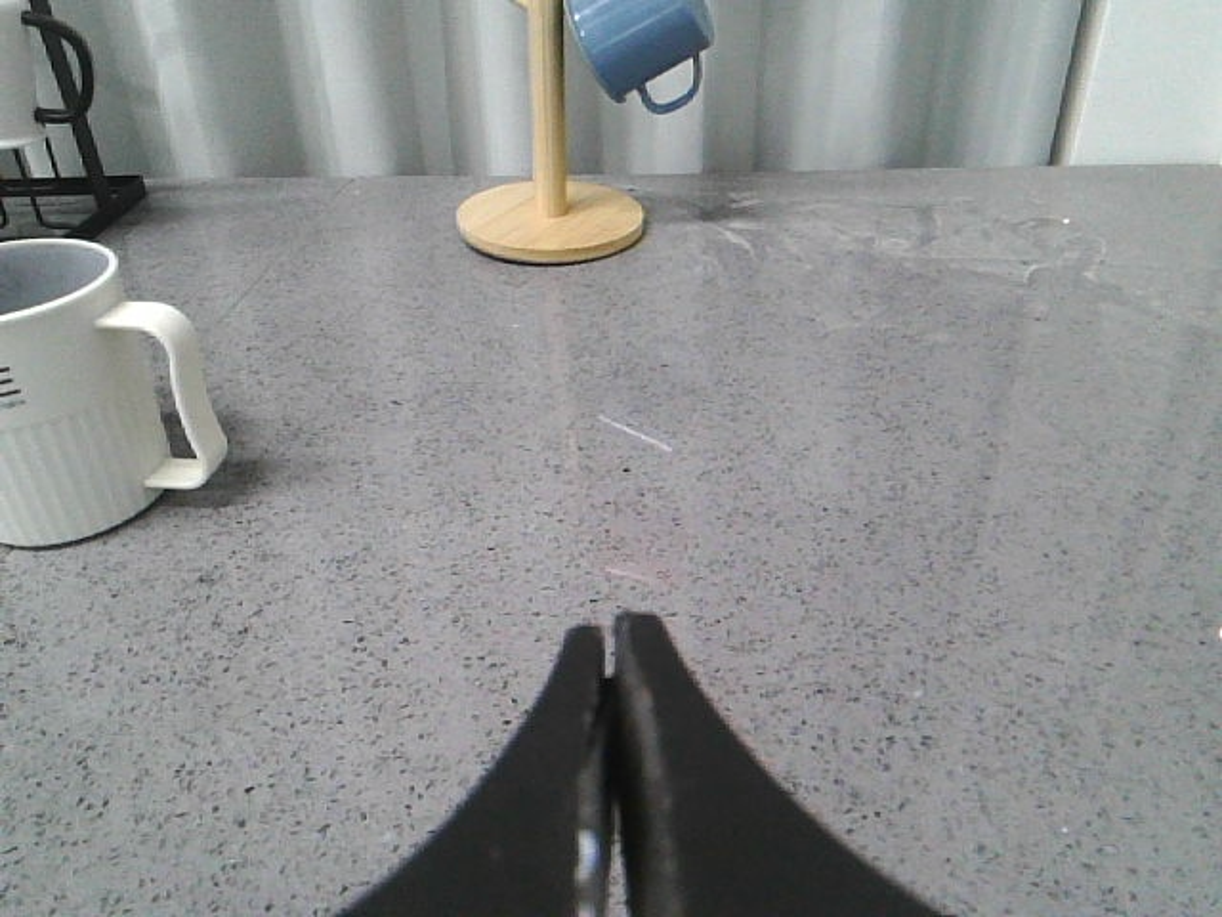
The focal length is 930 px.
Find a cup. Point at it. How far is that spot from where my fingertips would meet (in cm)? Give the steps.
Where the fingertips would meet: pixel (624, 692), depth ≈ 11.7 cm
Cup: pixel (86, 459), depth ≈ 33.9 cm
Ahead = object depth - fingertip depth = 33.9 - 11.7 = 22.2 cm
Right of the fingertips ≈ -19.2 cm
Down from the fingertips ≈ -2.4 cm
Straight-line distance = √(ahead² + right² + down²) = √(22.2² + (-19.2)² + (-2.4)²) = 29.4 cm
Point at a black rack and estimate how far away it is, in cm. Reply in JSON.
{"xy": [111, 195], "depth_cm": 67.1}
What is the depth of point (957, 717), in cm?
27.5
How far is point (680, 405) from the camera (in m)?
0.431
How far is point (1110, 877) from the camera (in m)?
0.231
